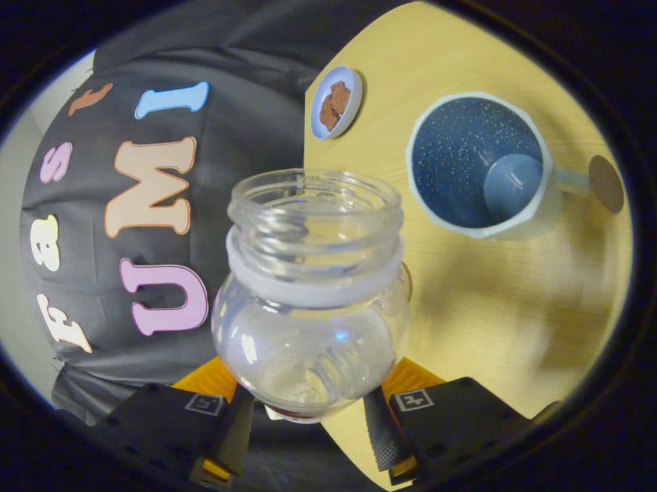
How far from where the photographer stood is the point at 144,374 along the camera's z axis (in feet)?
1.654

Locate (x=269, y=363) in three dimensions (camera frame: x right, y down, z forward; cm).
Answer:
(-2.1, 5.0, 7.1)

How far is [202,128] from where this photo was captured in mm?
539

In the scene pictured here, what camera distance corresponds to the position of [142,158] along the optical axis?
0.475 m

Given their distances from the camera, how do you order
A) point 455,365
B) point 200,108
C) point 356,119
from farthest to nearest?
point 200,108 > point 356,119 > point 455,365

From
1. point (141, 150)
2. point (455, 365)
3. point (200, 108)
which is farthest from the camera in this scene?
point (200, 108)

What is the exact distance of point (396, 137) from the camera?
25.2 cm

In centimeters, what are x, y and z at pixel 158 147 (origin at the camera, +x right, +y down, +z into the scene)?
(-52.8, -37.2, 49.2)

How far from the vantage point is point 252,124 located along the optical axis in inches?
23.30

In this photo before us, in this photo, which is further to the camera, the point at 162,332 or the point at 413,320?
the point at 162,332

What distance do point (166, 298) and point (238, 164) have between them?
1.765ft

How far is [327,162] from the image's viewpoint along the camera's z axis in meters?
0.433

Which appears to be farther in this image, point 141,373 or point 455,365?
point 141,373

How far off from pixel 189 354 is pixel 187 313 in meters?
0.195

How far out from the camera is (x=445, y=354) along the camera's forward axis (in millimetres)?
180

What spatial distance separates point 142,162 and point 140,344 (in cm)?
72.9

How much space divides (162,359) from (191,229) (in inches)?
22.60

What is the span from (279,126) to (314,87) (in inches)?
7.56

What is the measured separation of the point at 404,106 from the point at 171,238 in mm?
683

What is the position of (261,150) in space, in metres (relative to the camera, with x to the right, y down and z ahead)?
(-0.203, -0.344, 0.619)

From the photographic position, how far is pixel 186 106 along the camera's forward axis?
496mm

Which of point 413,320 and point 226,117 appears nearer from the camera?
point 413,320

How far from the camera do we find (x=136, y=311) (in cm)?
51.5
